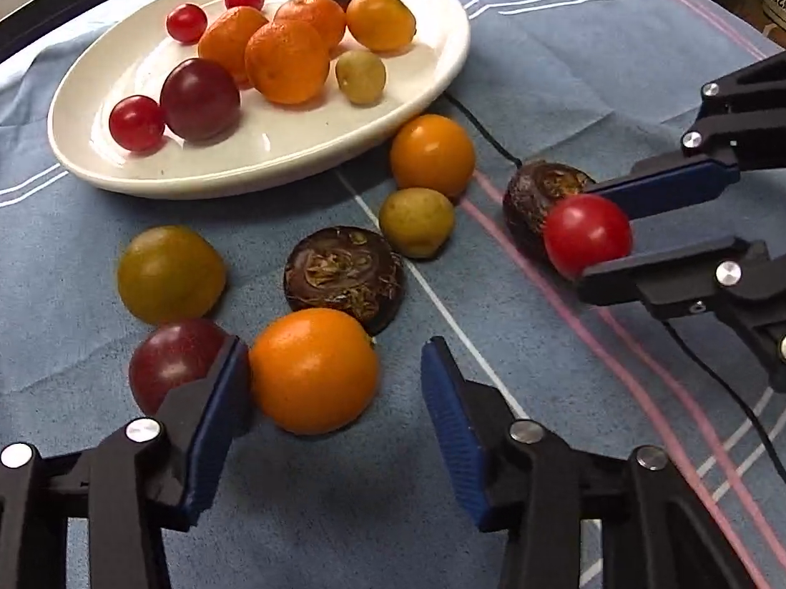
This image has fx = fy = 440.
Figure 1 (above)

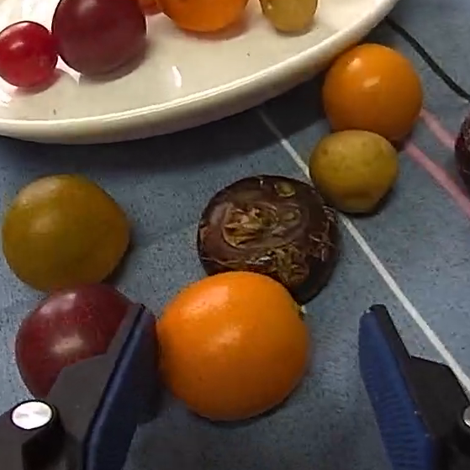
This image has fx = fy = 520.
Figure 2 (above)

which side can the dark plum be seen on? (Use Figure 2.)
left

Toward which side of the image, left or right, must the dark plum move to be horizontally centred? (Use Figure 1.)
right

